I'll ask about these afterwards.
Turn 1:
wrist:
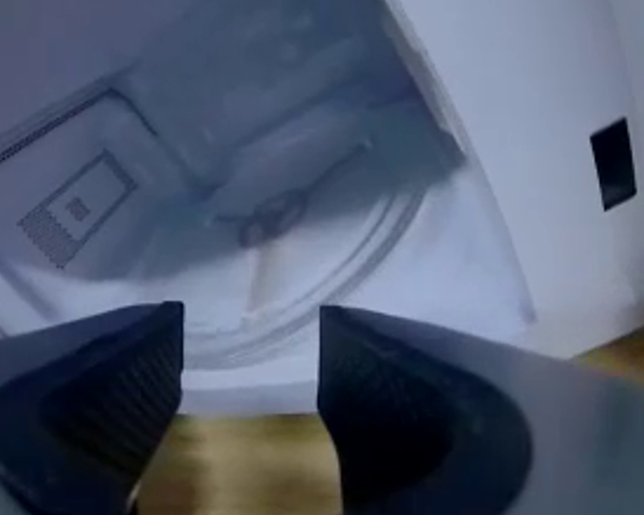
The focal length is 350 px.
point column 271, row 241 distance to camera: 252 mm
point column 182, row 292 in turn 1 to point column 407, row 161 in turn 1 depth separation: 45 mm
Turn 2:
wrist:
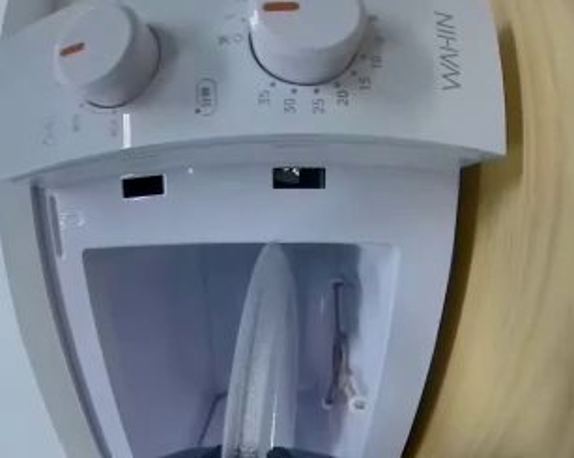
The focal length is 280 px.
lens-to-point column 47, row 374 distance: 140 mm
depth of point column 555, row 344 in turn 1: 121 mm
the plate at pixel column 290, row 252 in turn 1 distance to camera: 230 mm
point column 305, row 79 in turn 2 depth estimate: 100 mm
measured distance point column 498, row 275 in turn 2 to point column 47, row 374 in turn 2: 287 mm
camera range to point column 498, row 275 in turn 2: 124 mm
